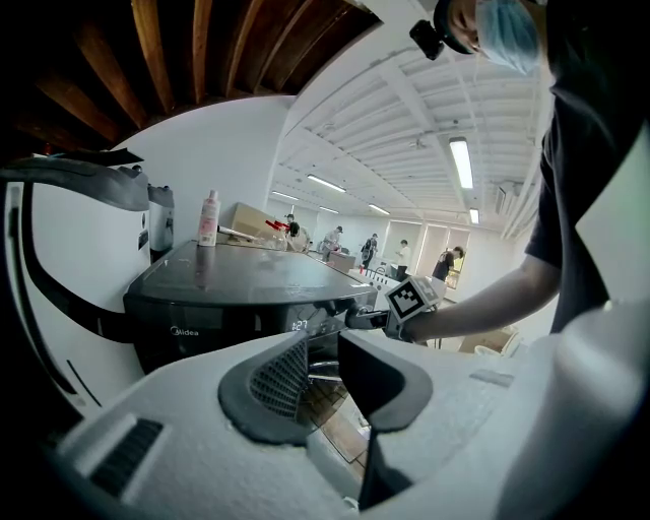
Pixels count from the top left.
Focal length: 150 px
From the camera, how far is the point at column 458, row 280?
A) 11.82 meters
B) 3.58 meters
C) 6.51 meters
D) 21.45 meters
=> B
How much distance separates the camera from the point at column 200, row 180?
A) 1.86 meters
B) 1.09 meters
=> B
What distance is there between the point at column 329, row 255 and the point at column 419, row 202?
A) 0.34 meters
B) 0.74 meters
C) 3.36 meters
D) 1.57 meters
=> C
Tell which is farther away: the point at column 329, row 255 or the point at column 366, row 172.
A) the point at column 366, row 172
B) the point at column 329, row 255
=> B
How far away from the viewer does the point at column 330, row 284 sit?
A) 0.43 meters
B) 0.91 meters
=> A
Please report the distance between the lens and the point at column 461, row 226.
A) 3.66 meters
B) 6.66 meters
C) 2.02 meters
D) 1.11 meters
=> A
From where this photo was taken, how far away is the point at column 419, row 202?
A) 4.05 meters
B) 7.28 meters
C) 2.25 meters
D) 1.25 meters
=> A
